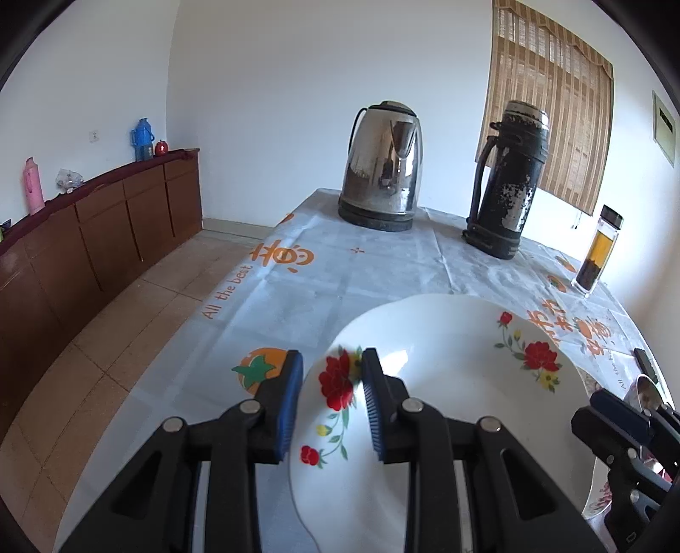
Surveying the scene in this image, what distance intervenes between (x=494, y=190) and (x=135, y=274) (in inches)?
81.24

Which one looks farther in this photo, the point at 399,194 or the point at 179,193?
the point at 179,193

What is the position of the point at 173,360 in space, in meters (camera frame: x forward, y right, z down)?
(0.196, -0.143, 0.063)

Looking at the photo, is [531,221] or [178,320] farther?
[531,221]

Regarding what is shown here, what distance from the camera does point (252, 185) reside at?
1.88 m

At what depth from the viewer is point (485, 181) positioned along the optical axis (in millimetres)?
1433

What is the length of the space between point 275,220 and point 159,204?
95.4 cm

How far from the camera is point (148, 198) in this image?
1.44 meters

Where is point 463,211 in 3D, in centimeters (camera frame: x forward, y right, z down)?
(159.6, 91.4, -55.5)

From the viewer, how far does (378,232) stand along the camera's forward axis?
1.518 feet

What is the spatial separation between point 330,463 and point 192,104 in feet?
8.12

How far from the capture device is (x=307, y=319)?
10.40 inches

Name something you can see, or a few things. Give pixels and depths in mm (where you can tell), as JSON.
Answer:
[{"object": "pale cloth", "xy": [340, 289], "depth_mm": 311}, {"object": "tiled floor", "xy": [106, 340]}, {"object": "clear bottle", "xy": [597, 251]}, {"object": "steel kettle", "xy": [383, 170], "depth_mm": 428}, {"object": "bamboo blind", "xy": [553, 119]}, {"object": "blue flask", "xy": [143, 138], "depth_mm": 1406}]

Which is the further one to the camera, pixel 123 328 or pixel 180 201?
pixel 180 201

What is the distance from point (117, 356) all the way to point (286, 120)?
1834 millimetres

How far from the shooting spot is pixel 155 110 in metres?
1.47

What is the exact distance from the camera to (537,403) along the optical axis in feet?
0.36

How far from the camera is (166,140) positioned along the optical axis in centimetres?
175.6
